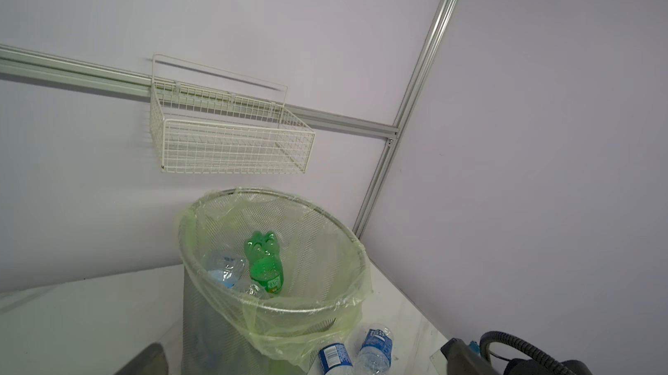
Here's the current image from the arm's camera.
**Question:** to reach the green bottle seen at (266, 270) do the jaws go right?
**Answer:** no

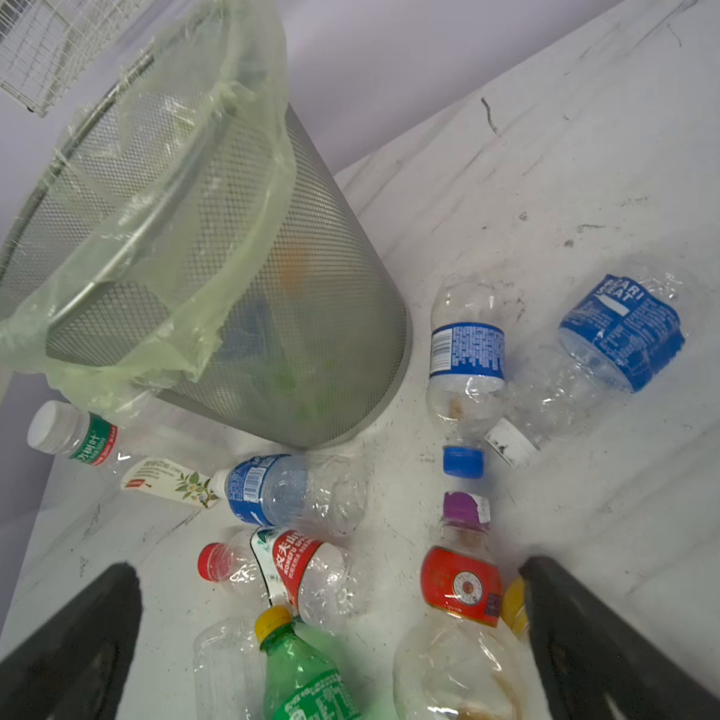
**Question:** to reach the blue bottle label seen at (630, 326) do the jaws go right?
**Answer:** yes

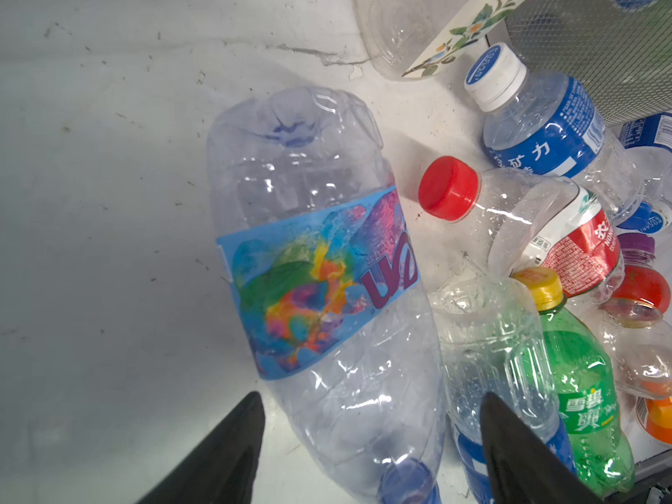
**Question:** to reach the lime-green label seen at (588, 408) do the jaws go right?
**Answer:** yes

